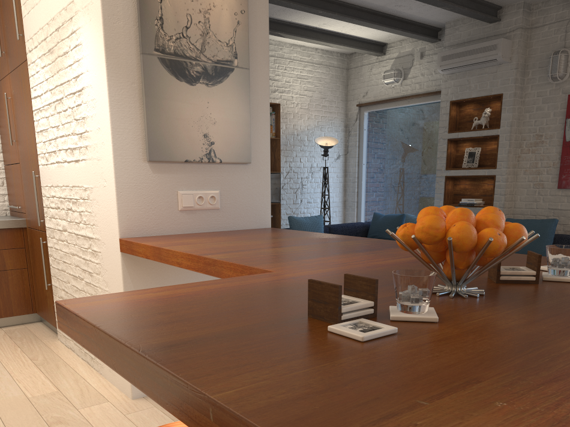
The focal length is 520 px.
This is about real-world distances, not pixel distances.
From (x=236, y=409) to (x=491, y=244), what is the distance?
2.59 ft

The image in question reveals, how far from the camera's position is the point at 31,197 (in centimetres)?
419

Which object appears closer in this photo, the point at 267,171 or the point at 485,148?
the point at 267,171

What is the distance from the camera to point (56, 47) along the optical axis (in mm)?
3314

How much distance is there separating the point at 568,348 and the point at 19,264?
4.48 metres

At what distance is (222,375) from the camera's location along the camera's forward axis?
2.47 ft

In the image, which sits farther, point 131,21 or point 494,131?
point 494,131

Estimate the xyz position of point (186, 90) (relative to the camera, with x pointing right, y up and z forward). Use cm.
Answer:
(-53, 65, 297)

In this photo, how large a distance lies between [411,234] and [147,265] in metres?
1.90

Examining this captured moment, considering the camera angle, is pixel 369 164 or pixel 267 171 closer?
pixel 267 171

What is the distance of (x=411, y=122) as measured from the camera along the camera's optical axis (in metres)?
7.51

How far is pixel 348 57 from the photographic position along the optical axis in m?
8.29

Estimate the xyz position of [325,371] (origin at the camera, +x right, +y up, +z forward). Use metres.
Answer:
(0.06, -0.24, 0.77)

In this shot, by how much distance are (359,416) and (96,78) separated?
8.63ft

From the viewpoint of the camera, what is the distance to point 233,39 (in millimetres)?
3141

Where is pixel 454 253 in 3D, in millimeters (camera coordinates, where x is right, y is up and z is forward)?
(405, -95, 1257)

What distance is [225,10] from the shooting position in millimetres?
3107

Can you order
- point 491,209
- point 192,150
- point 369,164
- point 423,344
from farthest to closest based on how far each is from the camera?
point 369,164
point 192,150
point 491,209
point 423,344

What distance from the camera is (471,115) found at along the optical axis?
6.67m

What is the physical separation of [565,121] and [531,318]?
5388 mm

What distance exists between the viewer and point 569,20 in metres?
5.80

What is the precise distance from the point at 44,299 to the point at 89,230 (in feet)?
4.84

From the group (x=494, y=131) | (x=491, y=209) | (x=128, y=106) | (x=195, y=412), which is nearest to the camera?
(x=195, y=412)
